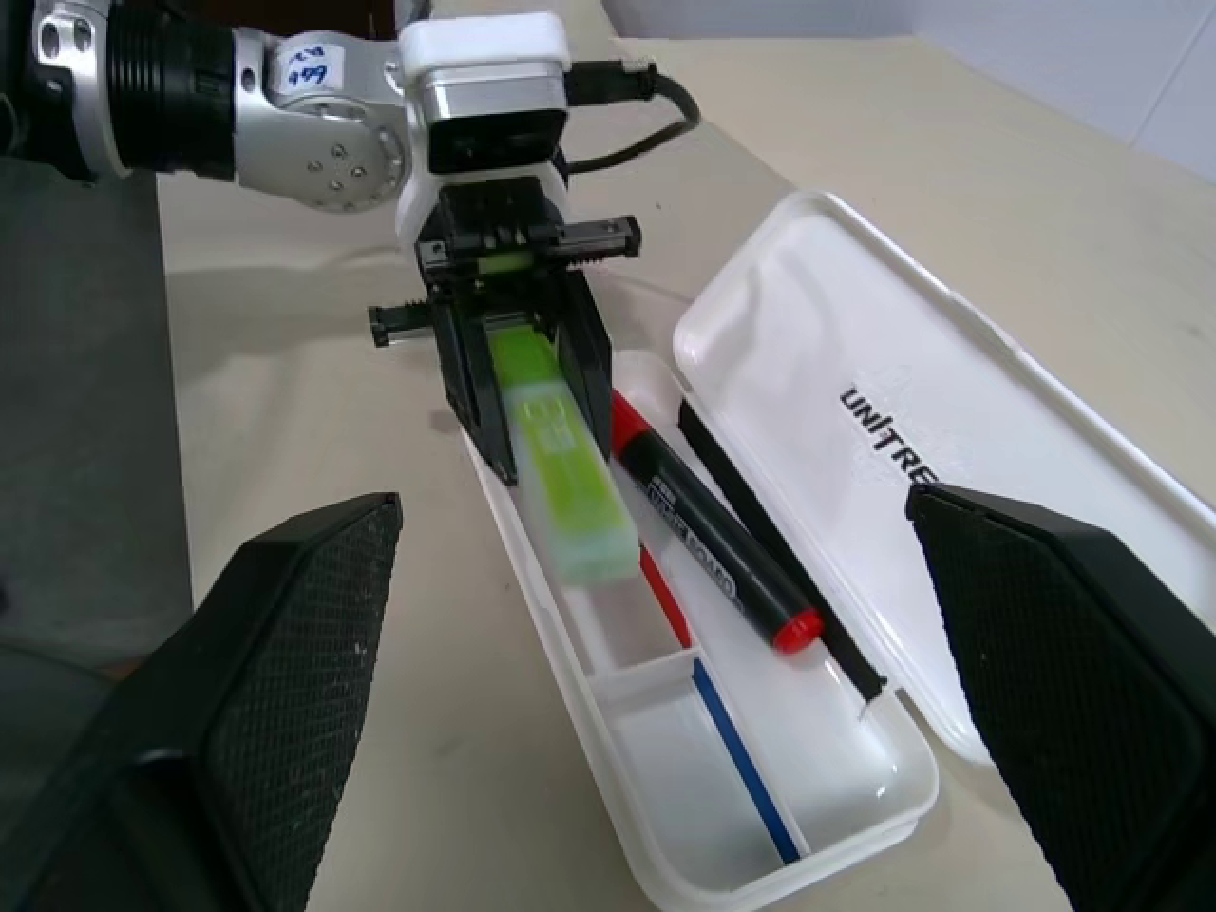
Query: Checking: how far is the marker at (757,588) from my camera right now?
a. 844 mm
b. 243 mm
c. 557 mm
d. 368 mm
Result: b. 243 mm
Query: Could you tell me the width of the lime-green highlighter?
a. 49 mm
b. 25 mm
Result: b. 25 mm
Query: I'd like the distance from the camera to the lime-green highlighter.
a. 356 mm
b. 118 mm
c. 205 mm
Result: c. 205 mm
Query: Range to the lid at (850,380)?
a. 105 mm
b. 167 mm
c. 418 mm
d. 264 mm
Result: d. 264 mm
